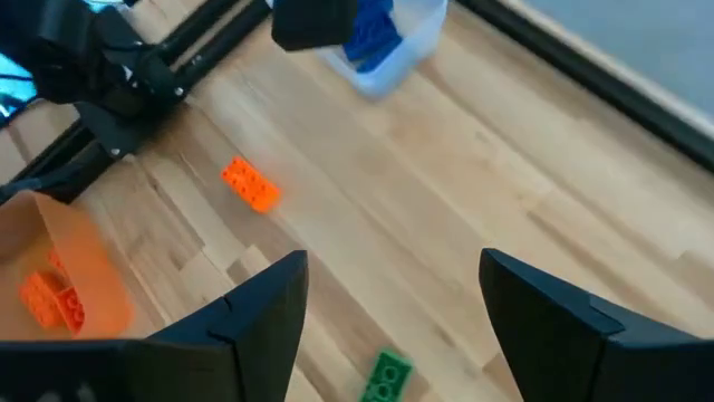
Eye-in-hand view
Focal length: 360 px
**Question:** From where this photo was taken, how far away is pixel <244, 82>? Tell me briefly.
**Answer:** It's about 453 millimetres away.

**Question:** Find the distance between pixel <266, 32> and the camera. Tell me briefly.
**Answer:** The camera is 464 millimetres from pixel <266, 32>.

**Question:** what is distance of pixel <423, 324> to the camera
Tell me briefly.
**Answer:** Approximately 347 millimetres.

**Question:** Would you say pixel <115, 326> or pixel <539, 288> is farther from the camera? Tell me briefly.
**Answer:** The more distant is pixel <115, 326>.

**Question:** Let me know the depth of pixel <478, 155>. Tell me briefly.
**Answer:** It's 375 millimetres away.

**Question:** Find the distance between pixel <484, 39> and the camera. Tell me briefly.
**Answer:** Looks like 404 millimetres.

